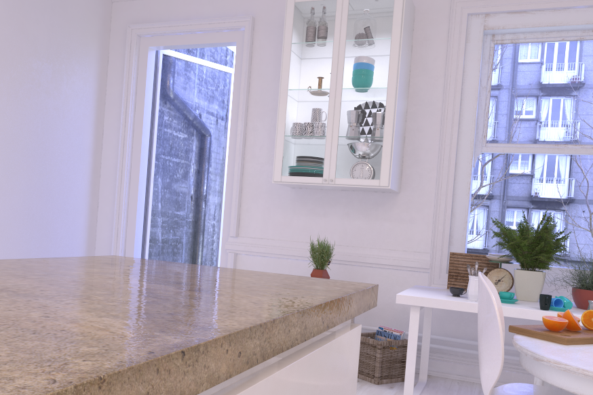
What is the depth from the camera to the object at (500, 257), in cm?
362.5
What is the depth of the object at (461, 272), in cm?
377.6
